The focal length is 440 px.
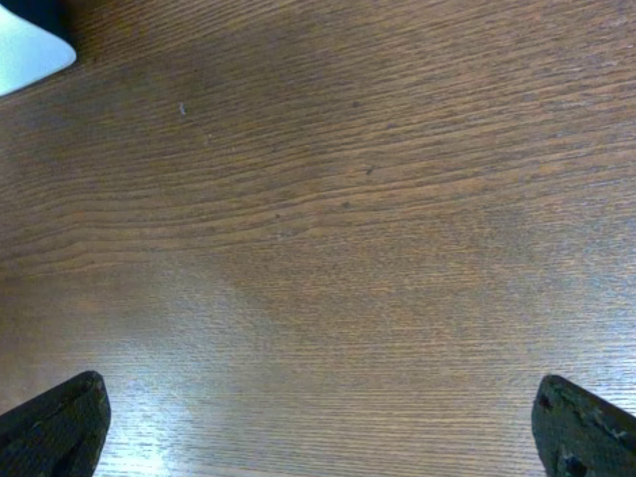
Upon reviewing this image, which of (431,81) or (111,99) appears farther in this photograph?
(111,99)

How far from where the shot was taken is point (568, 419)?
3.21 inches

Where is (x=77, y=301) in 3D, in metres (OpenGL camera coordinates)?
(-0.151, -0.040, -0.276)

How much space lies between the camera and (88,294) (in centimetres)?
27.2

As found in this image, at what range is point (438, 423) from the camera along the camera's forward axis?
213 millimetres

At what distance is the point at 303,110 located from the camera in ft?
0.690

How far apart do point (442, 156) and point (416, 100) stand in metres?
0.027

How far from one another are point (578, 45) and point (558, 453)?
156 millimetres

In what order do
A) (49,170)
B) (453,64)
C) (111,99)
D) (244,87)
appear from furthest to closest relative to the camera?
1. (49,170)
2. (111,99)
3. (244,87)
4. (453,64)

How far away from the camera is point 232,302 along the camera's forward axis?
0.239 m

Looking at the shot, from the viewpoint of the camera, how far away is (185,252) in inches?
9.61

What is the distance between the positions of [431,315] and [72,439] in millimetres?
159

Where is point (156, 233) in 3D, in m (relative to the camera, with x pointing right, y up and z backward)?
(-0.091, 0.003, -0.249)

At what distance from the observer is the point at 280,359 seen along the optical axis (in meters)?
0.236

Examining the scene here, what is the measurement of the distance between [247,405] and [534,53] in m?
0.223

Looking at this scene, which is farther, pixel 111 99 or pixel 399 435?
pixel 111 99

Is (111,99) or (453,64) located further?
(111,99)

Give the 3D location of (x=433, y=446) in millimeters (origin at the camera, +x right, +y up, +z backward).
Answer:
(57, -102, -215)

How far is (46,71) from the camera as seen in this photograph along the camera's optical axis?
24.7 cm

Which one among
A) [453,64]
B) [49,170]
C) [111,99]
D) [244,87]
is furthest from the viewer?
[49,170]

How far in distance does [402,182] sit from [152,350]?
0.177m

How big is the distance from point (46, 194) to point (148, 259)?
8.2 centimetres

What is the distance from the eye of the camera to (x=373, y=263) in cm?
21.1
